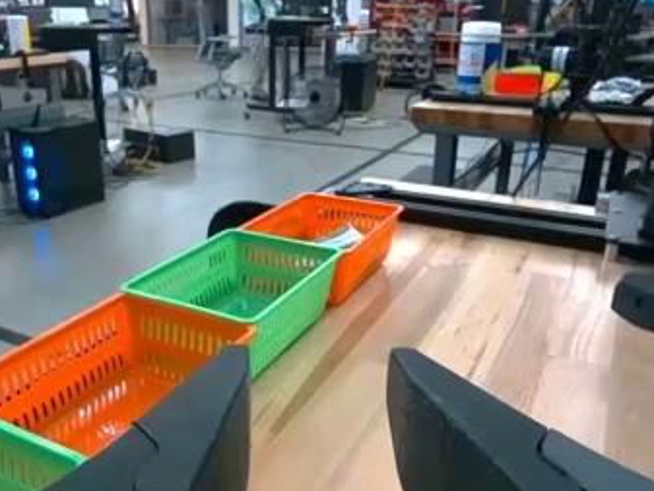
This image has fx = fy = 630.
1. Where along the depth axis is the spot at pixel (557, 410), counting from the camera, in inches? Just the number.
16.5
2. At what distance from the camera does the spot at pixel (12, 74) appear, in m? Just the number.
3.365
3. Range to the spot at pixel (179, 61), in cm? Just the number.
593.3
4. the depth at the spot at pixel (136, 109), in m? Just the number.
5.273
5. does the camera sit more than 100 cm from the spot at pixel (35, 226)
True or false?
true
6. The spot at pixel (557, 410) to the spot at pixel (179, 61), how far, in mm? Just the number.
6021
